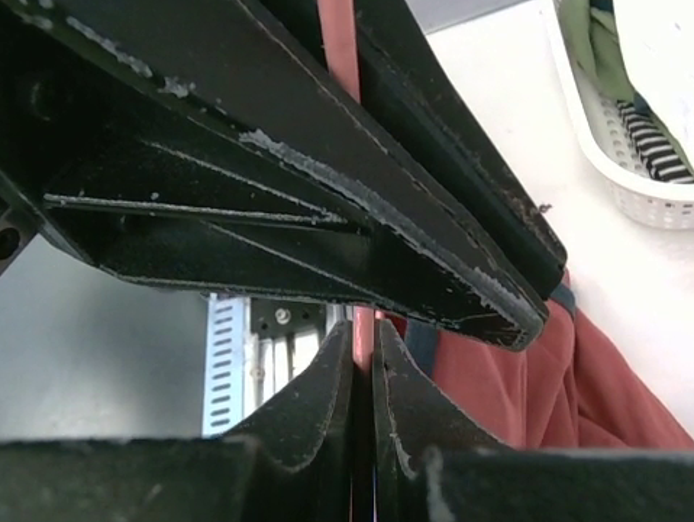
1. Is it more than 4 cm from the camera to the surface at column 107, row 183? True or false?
True
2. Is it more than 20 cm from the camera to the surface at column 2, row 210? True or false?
False
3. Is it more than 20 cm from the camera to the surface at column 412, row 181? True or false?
False
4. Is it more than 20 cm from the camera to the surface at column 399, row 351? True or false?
False
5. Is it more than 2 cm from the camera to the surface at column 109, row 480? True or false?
True
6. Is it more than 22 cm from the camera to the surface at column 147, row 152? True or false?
False
